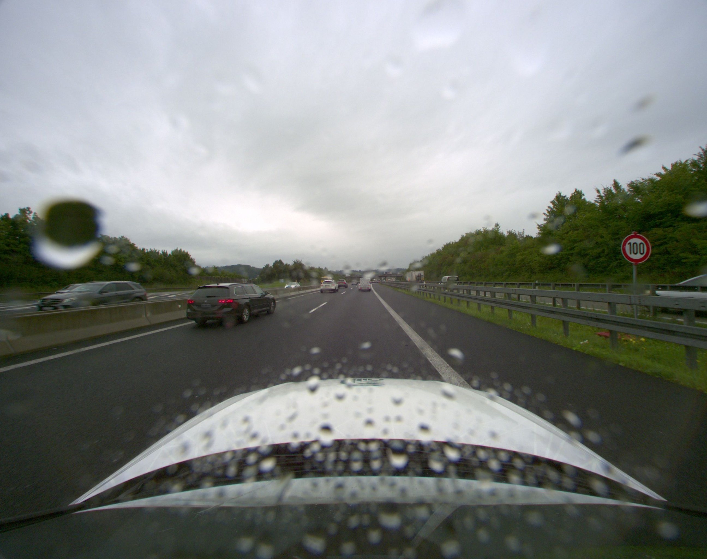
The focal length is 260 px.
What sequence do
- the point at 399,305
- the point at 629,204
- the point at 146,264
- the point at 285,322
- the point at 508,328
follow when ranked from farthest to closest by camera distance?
the point at 146,264 > the point at 629,204 > the point at 399,305 > the point at 285,322 > the point at 508,328

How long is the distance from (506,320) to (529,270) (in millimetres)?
32547

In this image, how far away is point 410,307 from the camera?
47.3 ft

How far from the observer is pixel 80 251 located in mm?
45515

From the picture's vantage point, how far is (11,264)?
33.7 metres

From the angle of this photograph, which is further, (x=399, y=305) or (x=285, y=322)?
(x=399, y=305)

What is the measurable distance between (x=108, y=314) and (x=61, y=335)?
1365mm

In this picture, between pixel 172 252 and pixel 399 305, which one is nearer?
pixel 399 305

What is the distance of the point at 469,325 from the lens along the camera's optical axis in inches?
336

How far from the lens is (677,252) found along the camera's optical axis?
1831 centimetres

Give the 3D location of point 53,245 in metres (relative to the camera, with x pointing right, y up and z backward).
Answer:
(-45.63, 4.83, -39.62)

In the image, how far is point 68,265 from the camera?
41.9 m

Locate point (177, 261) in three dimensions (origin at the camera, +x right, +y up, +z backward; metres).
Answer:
(-51.94, 4.54, -75.78)

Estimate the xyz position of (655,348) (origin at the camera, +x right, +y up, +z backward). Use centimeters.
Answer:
(643, -150, -573)

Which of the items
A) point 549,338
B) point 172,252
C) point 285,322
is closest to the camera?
point 549,338

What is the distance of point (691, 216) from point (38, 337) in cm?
3497

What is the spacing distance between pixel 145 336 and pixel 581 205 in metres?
44.1

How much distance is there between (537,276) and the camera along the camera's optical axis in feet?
110

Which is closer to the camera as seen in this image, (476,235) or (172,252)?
(476,235)

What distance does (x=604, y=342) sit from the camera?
600cm

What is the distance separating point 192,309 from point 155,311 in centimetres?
280

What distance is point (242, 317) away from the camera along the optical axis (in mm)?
9336

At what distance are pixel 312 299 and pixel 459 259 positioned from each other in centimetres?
5040
